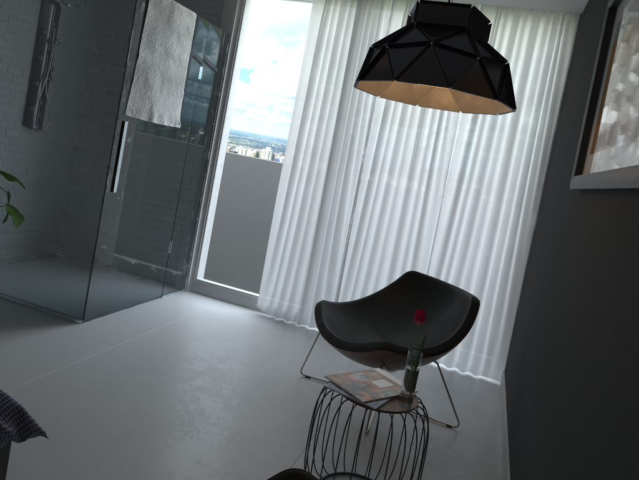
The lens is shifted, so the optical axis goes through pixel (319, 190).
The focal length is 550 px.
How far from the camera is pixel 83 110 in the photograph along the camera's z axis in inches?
134

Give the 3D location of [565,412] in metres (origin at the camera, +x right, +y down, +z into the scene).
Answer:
(0.67, 0.60, 1.50)

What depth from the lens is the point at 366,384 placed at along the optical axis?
2.13m

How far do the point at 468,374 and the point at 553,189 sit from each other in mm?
1529

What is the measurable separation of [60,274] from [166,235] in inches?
32.7

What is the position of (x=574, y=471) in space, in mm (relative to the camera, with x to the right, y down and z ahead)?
(589, 648, 1274)

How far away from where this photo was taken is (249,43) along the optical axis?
443 cm

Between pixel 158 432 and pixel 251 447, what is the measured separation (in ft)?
1.32

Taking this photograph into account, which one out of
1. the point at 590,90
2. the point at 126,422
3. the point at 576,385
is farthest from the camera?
the point at 126,422

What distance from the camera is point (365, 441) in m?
2.60

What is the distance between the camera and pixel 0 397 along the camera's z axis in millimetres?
1438

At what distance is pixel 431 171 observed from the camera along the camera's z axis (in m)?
3.83

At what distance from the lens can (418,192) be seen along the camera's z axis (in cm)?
388

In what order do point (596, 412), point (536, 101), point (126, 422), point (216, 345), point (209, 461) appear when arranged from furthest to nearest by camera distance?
point (536, 101) → point (216, 345) → point (126, 422) → point (209, 461) → point (596, 412)

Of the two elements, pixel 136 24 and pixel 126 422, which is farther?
pixel 136 24

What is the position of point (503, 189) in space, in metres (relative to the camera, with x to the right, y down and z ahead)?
(1.23, -0.01, 3.69)

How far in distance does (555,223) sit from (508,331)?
1.36 meters

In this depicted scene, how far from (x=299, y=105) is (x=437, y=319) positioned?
1886 millimetres

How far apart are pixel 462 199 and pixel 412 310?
0.94 m

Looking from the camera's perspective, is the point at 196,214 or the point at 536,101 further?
the point at 196,214

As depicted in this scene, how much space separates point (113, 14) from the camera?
3324 mm

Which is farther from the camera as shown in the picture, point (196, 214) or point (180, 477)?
point (196, 214)

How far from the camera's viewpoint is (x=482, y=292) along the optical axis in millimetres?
3740
